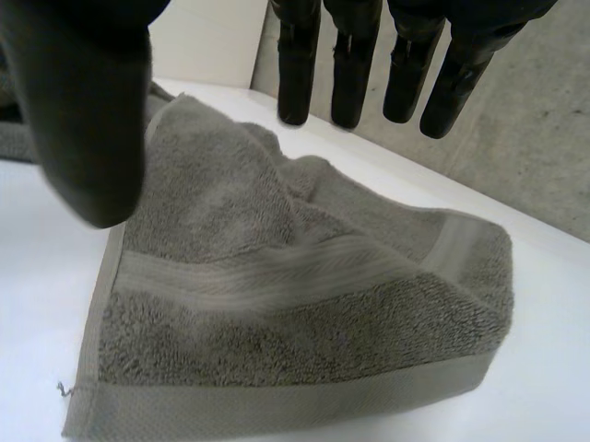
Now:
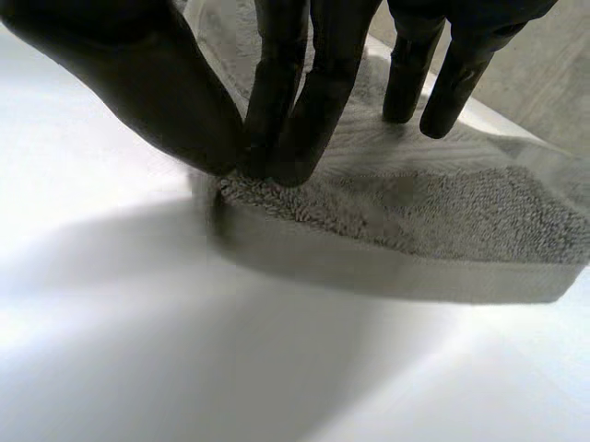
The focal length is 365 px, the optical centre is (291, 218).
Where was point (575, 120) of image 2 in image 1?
[492, 168]
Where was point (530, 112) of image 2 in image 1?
[454, 164]
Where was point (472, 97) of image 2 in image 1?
[403, 156]
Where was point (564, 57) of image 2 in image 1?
[470, 117]
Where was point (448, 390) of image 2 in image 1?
out of view
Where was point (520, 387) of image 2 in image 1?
out of view
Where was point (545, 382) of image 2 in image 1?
out of view
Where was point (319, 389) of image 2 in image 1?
out of view
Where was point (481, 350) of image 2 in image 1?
out of view
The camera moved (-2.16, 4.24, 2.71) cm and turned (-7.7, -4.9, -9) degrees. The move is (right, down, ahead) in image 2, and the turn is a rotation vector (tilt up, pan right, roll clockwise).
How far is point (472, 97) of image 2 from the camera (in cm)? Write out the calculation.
In image 1: (403, 156)
Lens distortion: small
With the camera's turn undone = (403, 156) rotated by (7.7, 4.9, 9) degrees = (455, 124)
Disparity in y = 124 - 97 = 27 px
Pixels from centre = 124 - 218 = -94 px
Depth = (focal length * move down - pixels from centre * move ahead) / disparity = (365 * 4.24 - (-94) * 2.71) / 27 = (1547.6 - (-254.74)) / 27 = 1802.34 / 27 = 66.8 cm
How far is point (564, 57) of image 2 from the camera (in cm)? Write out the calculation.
In image 1: (470, 117)
Lens distortion: small
With the camera's turn undone = (470, 117) rotated by (7.7, 4.9, 9) degrees = (539, 91)
Disparity in y = 91 - 57 = 34 px
Pixels from centre = 91 - 218 = -127 px
Depth = (focal length * move down - pixels from centre * move ahead) / disparity = (365 * 4.24 - (-127) * 2.71) / 34 = (1547.6 - (-344.17)) / 34 = 1891.77 / 34 = 55.6 cm
